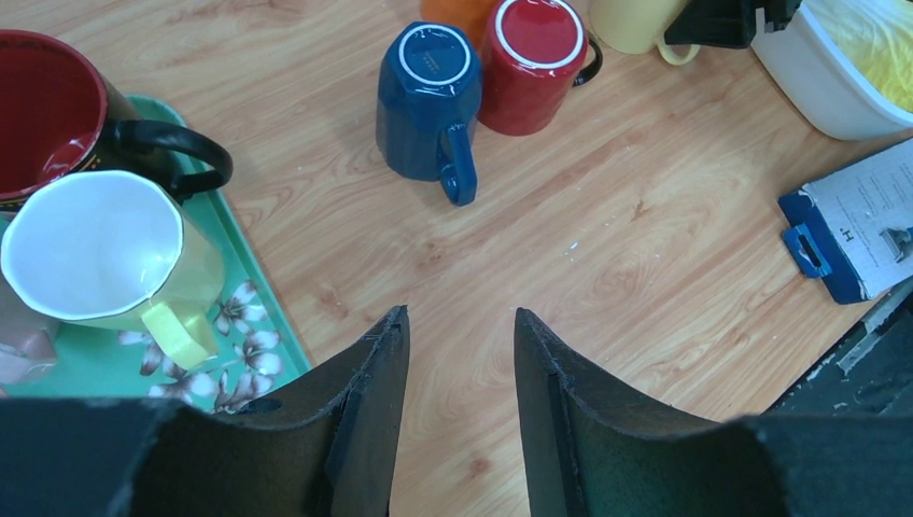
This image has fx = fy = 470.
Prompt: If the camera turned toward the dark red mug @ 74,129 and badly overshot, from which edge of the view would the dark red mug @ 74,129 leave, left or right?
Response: Right

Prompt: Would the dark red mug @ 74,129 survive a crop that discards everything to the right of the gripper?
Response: Yes

